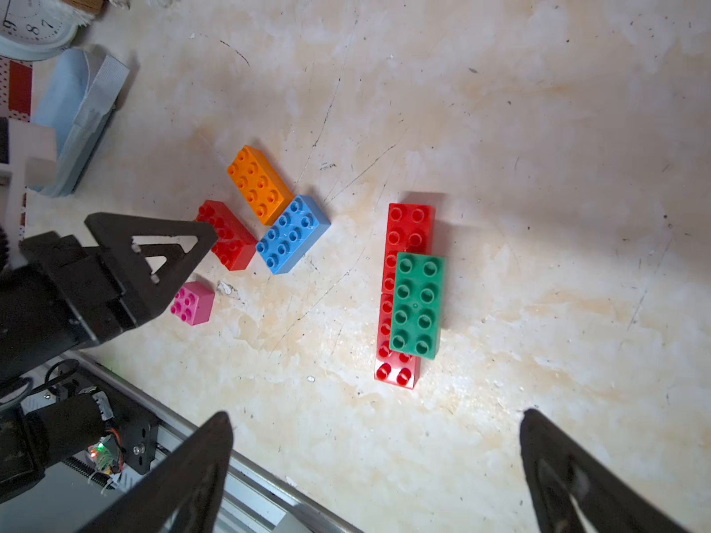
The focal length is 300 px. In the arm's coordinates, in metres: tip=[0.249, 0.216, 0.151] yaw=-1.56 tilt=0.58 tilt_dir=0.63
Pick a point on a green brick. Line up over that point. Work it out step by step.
Green brick: pixel (417, 304)
Where the gripper would land: (433, 344)
Gap right in the image ≈ -0.010 m
Gap up in the image ≈ 0.025 m
Image right, in the arm's axes = (cos(yaw), sin(yaw)) = (cos(-1.56), sin(-1.56)) = (0.011, -1.000)
Image up, in the arm's axes = (-sin(yaw), cos(yaw)) = (1.000, 0.011)
Move = gap right * image right + gap up * image up = -0.010 * (0.011, -1.000) + 0.025 * (1.000, 0.011) = (0.025, 0.010) m
New position = tip + move = (0.249, 0.216) + (0.025, 0.010) = (0.274, 0.226) m
Distance to move = sqrt(0.025^2 + 0.010^2) = 0.027 m
Lined up before moving (within 0.02 m)? 0.027 >= 0.02, so no
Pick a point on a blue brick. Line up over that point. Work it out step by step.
Blue brick: pixel (293, 232)
Where the gripper would land: (433, 344)
Gap right in the image ≈ -0.121 m
Gap up in the image ≈ 0.074 m
Image right, in the arm's axes = (cos(yaw), sin(yaw)) = (cos(-1.56), sin(-1.56)) = (0.011, -1.000)
Image up, in the arm's axes = (-sin(yaw), cos(yaw)) = (1.000, 0.011)
Move = gap right * image right + gap up * image up = -0.121 * (0.011, -1.000) + 0.074 * (1.000, 0.011) = (0.073, 0.122) m
New position = tip + move = (0.249, 0.216) + (0.073, 0.122) = (0.322, 0.338) m
Distance to move = sqrt(0.073^2 + 0.122^2) = 0.142 m
Lined up before moving (within 0.02 m)? 0.142 >= 0.02, so no
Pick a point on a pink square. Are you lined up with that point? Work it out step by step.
Pink square: pixel (191, 303)
Where the gripper would land: (433, 344)
Gap right in the image ≈ -0.246 m
Gap up in the image ≈ 0.012 m
Image right, in the arm's axes = (cos(yaw), sin(yaw)) = (cos(-1.56), sin(-1.56)) = (0.011, -1.000)
Image up, in the arm's axes = (-sin(yaw), cos(yaw)) = (1.000, 0.011)
Move = gap right * image right + gap up * image up = -0.246 * (0.011, -1.000) + 0.012 * (1.000, 0.011) = (0.009, 0.246) m
New position = tip + move = (0.249, 0.216) + (0.009, 0.246) = (0.258, 0.462) m
Distance to move = sqrt(0.009^2 + 0.246^2) = 0.246 m
Lined up (within 0.02 m)? 0.246 >= 0.02, so no
